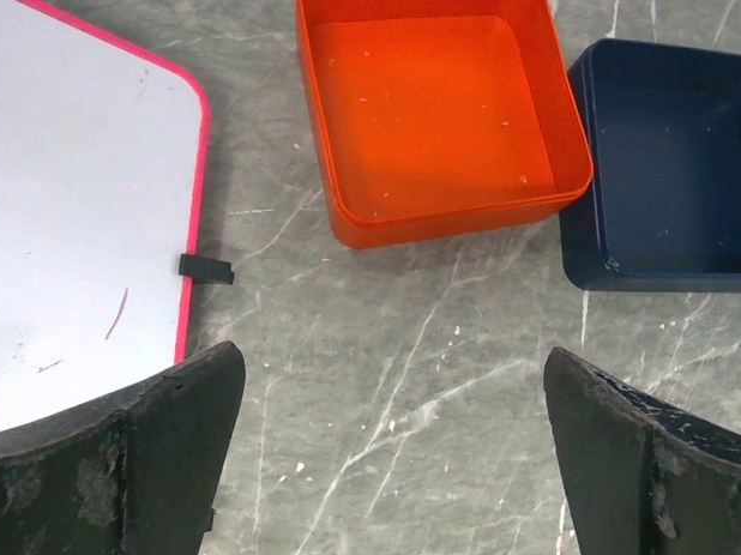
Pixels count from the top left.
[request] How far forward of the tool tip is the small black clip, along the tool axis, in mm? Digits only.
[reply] 127
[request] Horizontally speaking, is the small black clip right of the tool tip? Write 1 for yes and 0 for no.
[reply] 0
